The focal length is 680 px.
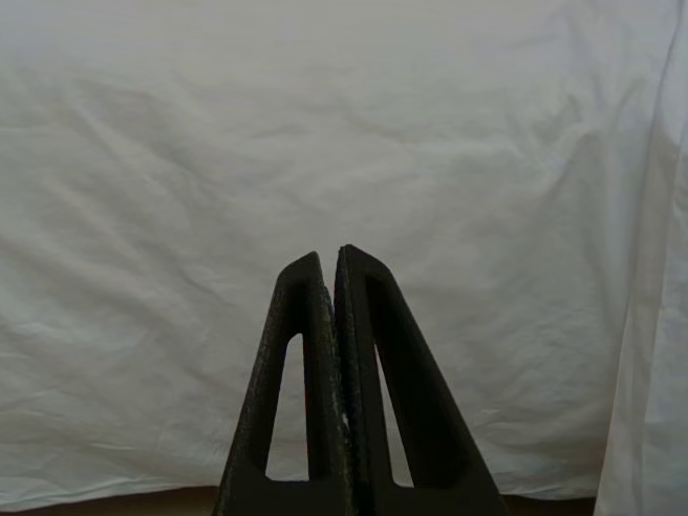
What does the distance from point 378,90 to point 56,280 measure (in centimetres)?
29.0

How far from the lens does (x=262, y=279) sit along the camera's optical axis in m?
0.536

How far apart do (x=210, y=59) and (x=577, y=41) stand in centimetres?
27.8

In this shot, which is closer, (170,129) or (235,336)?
(170,129)

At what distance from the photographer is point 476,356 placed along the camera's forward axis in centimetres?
58.0

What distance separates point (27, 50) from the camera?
501 millimetres

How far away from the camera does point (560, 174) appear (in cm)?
53.9

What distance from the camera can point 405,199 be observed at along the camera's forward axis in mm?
531

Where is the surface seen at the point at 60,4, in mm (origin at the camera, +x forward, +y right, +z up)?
(524, -221, 197)

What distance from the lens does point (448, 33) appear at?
1.794 ft

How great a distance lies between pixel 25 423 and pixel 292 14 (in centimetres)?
41.0

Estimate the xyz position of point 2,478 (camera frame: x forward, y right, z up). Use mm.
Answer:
(610, -326, -210)

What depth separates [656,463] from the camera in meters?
0.561

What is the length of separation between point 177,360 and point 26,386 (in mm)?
130

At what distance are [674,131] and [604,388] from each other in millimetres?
215

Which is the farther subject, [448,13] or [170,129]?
[448,13]

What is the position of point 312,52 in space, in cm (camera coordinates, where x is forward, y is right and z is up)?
(53.0, -2.6, 15.4)

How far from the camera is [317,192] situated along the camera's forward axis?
52.3cm

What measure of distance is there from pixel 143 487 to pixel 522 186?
1.464 ft

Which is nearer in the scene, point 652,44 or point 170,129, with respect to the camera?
point 170,129

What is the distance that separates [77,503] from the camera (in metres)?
0.794
